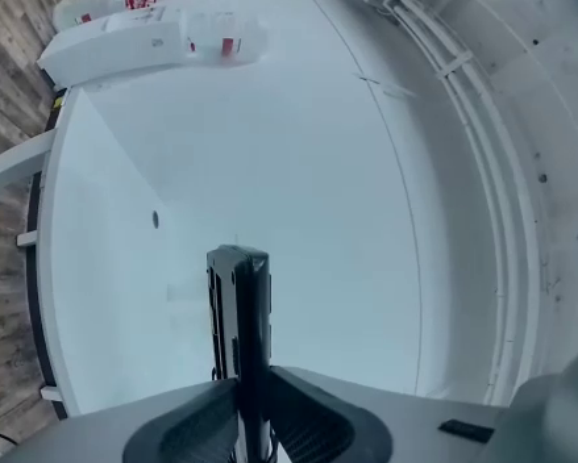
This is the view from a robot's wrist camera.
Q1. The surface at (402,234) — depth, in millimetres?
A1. 1278 mm.

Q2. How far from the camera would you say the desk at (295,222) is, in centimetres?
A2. 100.4 cm.

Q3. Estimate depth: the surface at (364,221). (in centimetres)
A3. 116.9 cm.

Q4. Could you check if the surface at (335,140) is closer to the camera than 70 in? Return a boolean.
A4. True

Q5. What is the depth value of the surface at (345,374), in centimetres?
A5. 93.7 cm.

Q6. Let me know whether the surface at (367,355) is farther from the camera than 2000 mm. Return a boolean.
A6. False

